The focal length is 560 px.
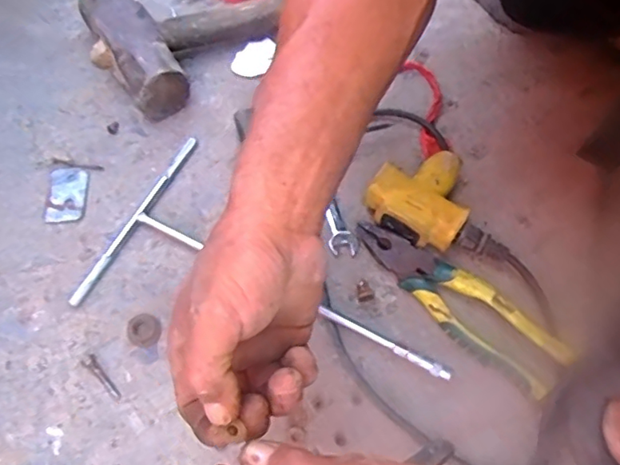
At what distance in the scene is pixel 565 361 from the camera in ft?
1.42

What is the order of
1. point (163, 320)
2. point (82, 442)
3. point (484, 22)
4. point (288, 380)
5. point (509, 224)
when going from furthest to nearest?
point (484, 22)
point (509, 224)
point (163, 320)
point (82, 442)
point (288, 380)

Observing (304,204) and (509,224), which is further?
(509,224)

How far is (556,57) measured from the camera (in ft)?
1.99

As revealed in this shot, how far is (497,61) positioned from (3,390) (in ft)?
1.81

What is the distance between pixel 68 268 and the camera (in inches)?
18.36

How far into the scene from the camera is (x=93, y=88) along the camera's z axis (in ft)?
1.83

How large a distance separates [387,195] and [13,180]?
0.34 metres

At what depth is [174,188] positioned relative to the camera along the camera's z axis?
501mm

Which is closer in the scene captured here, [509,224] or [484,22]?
[509,224]

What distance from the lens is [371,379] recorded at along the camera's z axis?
438 mm

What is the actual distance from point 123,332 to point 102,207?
0.388ft

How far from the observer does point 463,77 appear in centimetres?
57.9

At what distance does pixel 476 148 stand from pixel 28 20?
0.48 m

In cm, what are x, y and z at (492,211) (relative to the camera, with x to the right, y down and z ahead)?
(16.6, -1.9, 50.9)

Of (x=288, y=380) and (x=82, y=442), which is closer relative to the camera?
(x=288, y=380)

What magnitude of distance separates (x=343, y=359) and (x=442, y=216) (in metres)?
0.14

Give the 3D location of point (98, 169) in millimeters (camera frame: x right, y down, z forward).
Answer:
(-192, -57, 509)

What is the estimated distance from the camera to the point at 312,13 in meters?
0.32

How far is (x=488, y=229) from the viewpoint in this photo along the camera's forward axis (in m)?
0.51

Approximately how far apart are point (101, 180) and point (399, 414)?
32.6 centimetres

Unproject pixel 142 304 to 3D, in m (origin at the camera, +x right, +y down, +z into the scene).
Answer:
(-0.137, 0.059, 0.457)

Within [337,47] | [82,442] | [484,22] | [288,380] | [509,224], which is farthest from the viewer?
[484,22]
